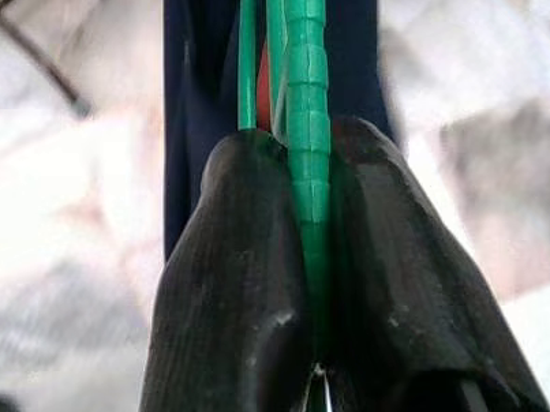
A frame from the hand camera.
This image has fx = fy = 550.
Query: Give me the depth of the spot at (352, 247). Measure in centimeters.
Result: approx. 6.5 centimeters
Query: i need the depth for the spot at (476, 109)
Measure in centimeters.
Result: approx. 102.8 centimeters
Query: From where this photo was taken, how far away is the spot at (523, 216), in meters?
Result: approx. 0.937 meters
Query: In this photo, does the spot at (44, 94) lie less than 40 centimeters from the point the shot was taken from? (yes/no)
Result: no
